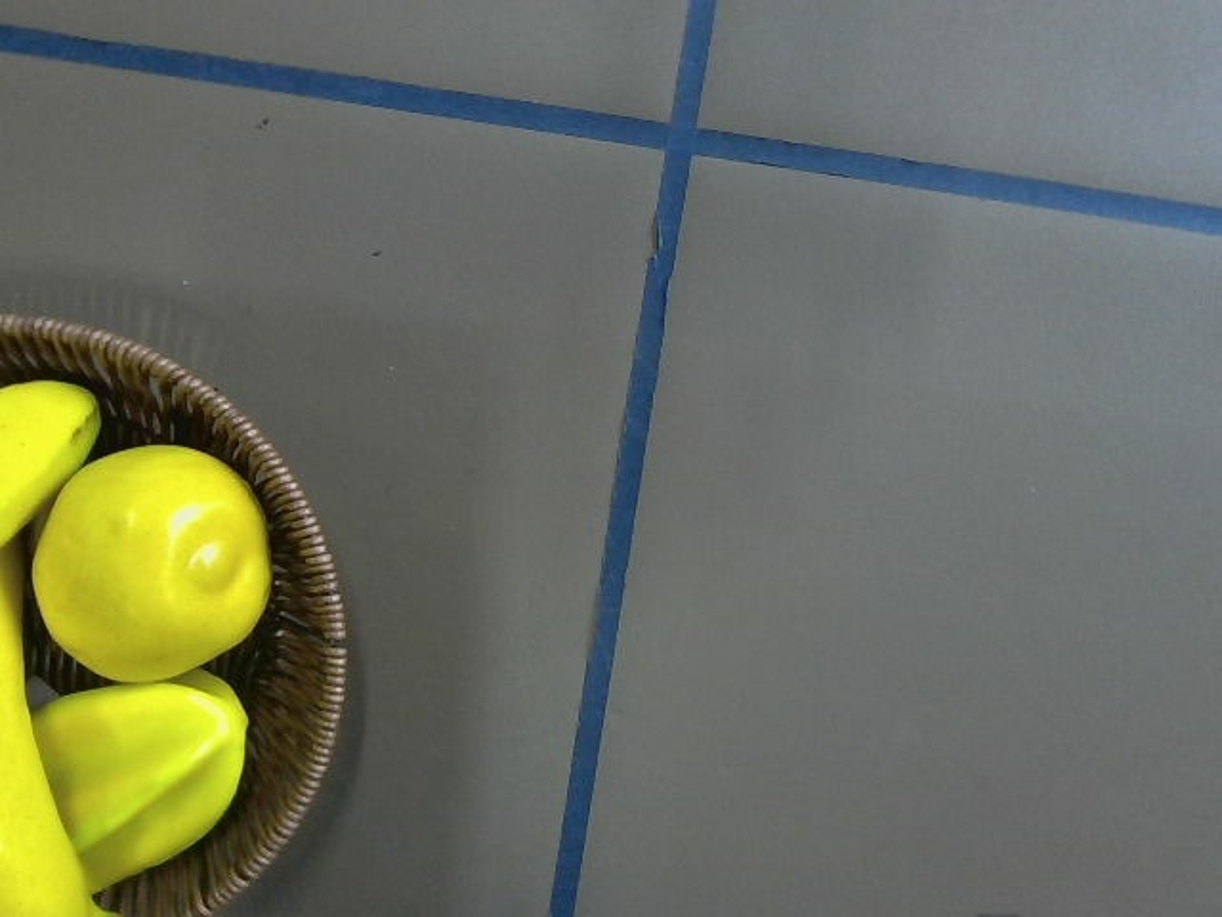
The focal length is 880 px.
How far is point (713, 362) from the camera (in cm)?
34.7
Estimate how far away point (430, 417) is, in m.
0.348
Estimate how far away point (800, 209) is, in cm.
34.2
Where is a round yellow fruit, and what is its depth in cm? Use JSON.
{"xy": [149, 562], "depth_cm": 27.5}
